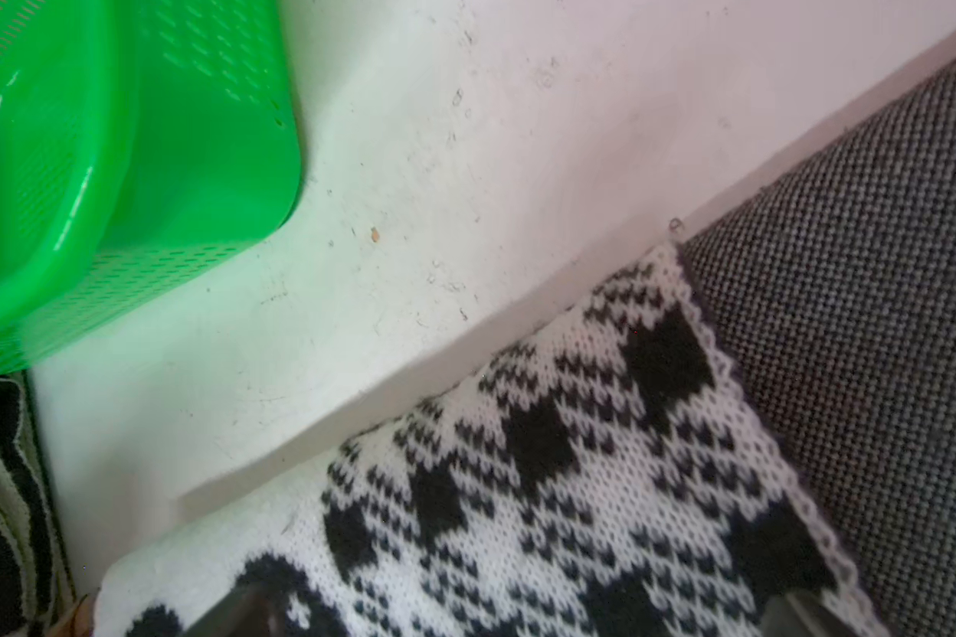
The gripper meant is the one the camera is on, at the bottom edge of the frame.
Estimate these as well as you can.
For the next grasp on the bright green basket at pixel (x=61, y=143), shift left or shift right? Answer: left
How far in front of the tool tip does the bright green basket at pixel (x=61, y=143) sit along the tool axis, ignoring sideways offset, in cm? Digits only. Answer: 29.6
